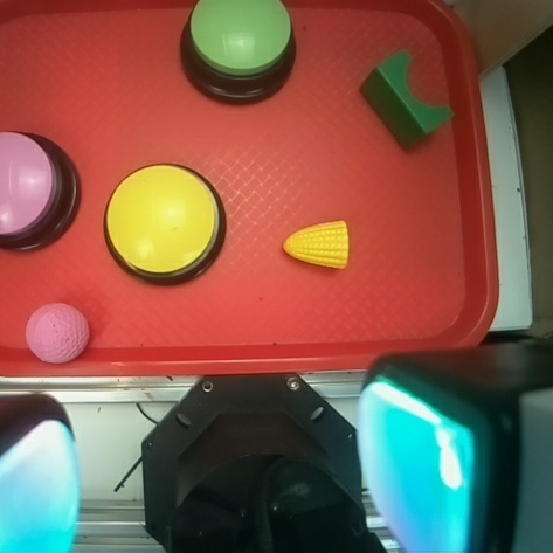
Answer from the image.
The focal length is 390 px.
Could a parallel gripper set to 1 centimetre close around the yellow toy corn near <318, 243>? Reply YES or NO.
NO

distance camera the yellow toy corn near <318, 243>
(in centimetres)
26.6 centimetres

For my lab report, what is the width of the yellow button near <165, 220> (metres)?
0.080 metres

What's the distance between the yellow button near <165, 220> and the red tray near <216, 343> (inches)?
3.9 inches

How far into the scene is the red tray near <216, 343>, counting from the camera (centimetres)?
28.6 centimetres

